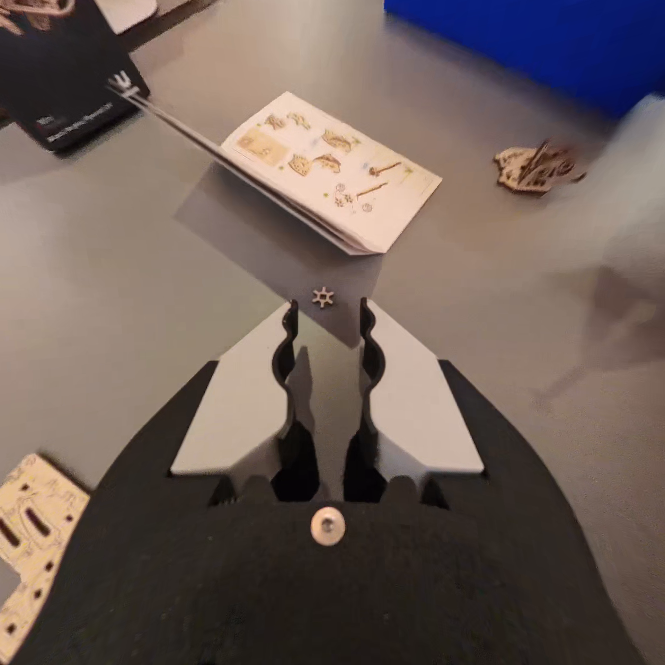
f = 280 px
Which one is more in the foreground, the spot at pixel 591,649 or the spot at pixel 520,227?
spot at pixel 591,649
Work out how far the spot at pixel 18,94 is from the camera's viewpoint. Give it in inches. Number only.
7.3
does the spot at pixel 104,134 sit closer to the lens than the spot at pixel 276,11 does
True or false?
True
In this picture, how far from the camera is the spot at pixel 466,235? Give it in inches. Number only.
8.5
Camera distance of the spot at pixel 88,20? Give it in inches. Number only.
7.6
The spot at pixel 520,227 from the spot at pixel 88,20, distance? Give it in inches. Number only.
13.6
